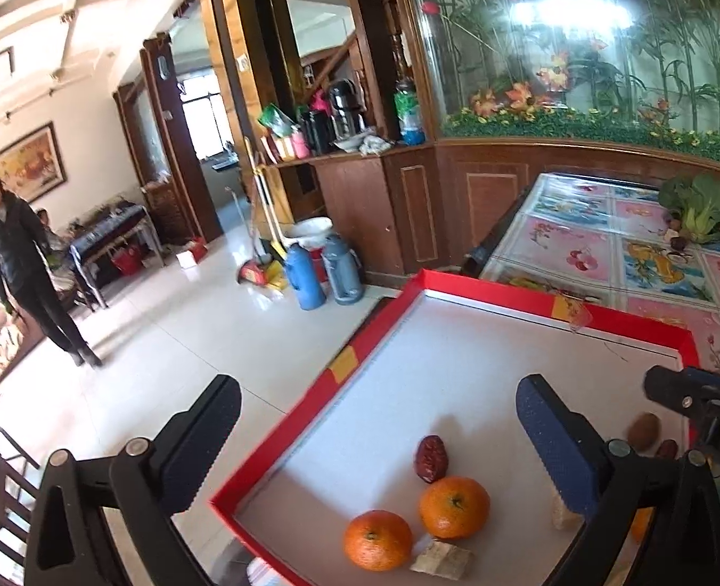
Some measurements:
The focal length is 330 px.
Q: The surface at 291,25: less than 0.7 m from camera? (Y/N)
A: N
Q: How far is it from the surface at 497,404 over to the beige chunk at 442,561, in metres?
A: 0.11
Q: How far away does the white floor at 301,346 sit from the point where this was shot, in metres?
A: 1.48
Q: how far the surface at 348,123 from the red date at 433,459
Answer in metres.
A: 1.68
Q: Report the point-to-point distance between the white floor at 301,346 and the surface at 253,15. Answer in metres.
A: 1.91
